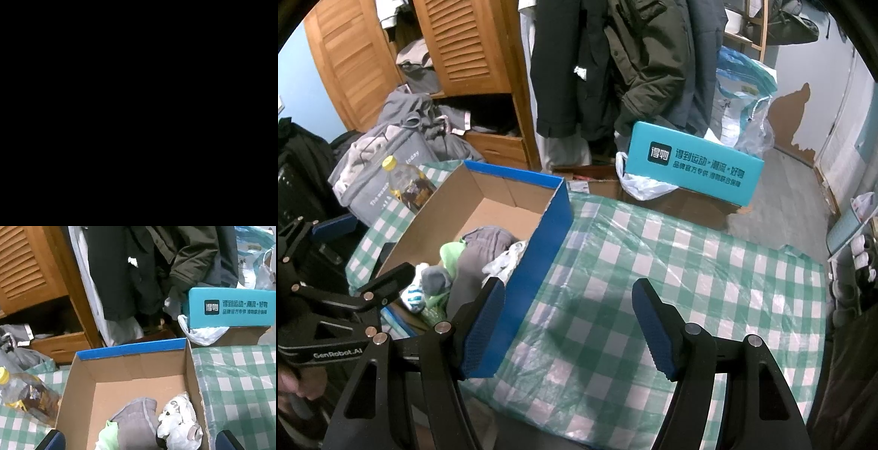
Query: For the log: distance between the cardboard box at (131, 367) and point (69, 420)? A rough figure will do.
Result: 7 inches
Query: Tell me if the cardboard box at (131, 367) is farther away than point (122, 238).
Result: no
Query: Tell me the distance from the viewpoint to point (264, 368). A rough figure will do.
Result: 15 inches
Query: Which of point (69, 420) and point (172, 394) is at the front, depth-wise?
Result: point (69, 420)
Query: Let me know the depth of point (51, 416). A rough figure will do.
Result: 13 inches
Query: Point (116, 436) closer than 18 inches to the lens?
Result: yes
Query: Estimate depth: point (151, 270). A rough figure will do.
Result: 23 inches
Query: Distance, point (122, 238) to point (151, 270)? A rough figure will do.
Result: 6 inches
